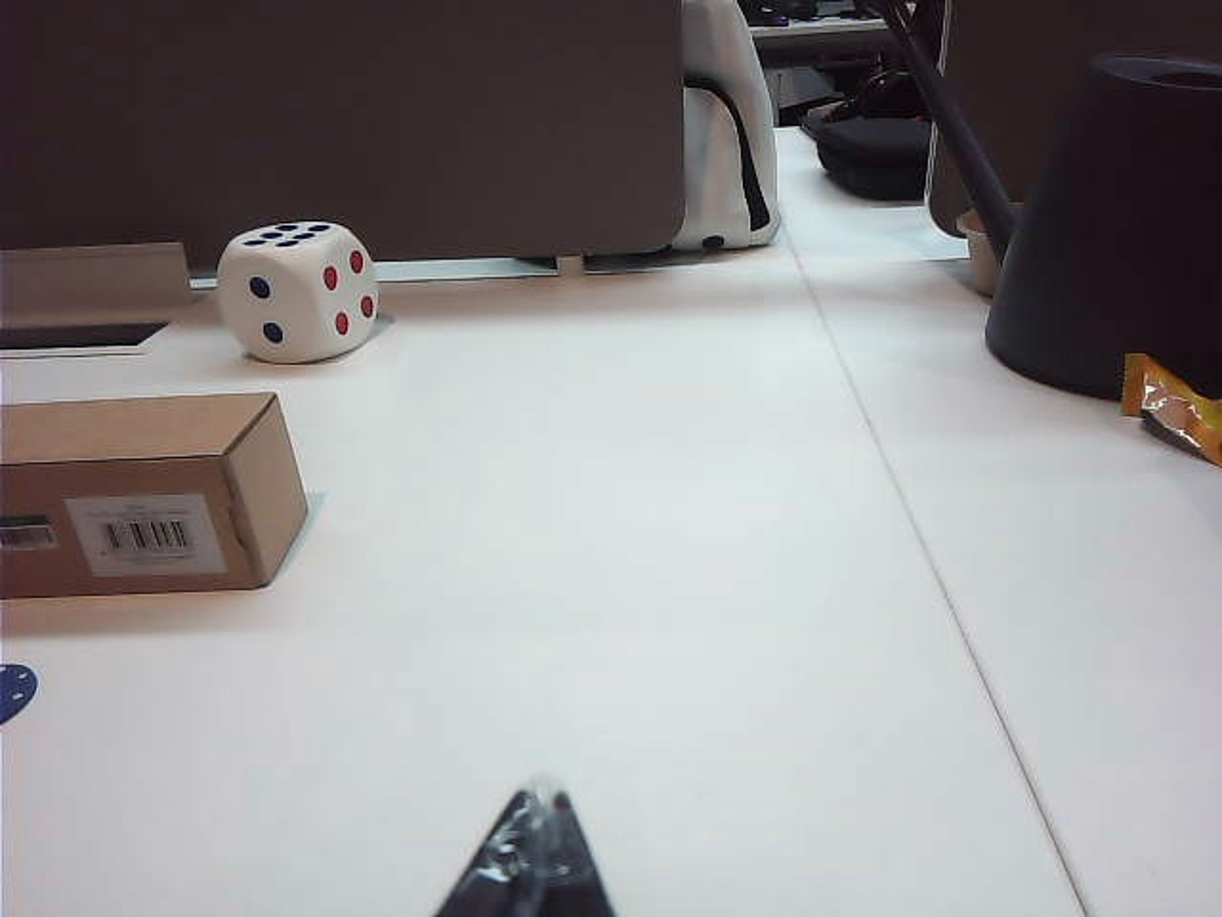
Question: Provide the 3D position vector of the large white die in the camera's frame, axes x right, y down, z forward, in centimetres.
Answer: (-21.9, -11.9, 58.2)

